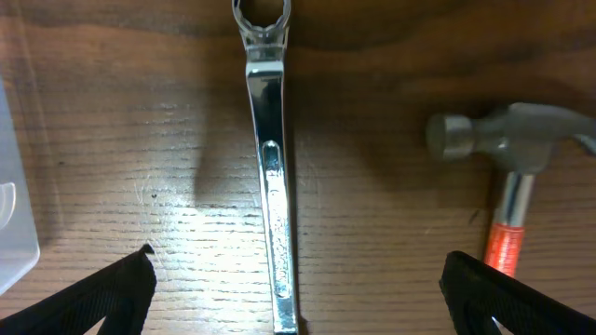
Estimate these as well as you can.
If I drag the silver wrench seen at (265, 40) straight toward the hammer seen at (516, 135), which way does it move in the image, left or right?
right
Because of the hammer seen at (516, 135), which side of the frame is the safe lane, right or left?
left
